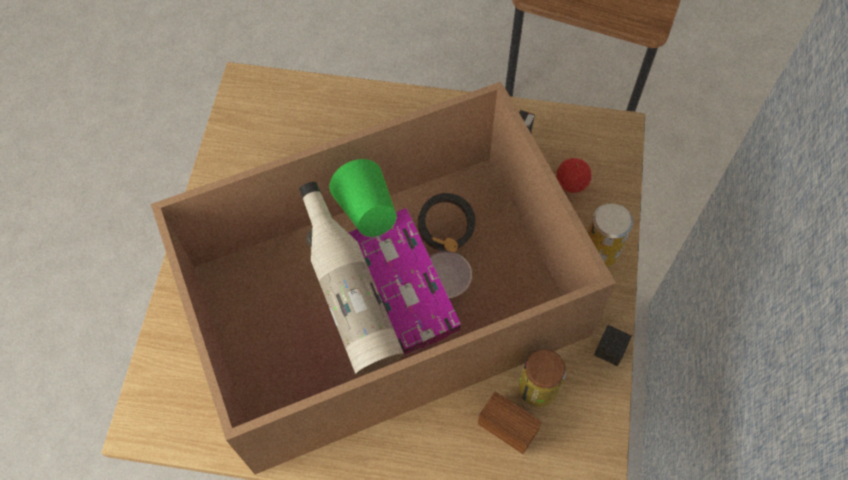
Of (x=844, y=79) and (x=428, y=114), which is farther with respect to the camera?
(x=428, y=114)

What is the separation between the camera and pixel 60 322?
2.473 m

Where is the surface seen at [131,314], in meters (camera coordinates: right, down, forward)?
(-0.830, 0.211, 2.483)

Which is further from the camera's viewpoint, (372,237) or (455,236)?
(455,236)

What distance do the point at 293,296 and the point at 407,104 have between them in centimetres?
45.2

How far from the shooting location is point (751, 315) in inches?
60.33

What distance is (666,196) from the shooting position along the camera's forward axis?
104.16 inches

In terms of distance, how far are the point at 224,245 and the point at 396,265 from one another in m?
0.346

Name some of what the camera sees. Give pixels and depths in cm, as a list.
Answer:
- bowl [452, 272]: 153.6 cm
- bottle [349, 289]: 127.6 cm

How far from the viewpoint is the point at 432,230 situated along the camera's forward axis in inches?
62.13

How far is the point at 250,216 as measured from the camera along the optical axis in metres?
1.480

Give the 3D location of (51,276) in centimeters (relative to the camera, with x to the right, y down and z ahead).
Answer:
(-108.1, 10.6, 253.8)

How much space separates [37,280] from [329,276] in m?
1.585

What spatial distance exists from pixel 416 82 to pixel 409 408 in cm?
162.8

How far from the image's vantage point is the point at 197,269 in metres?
1.546

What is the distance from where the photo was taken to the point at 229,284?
153.2cm

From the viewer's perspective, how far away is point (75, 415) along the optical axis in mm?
2351

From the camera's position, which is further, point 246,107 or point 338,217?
point 246,107
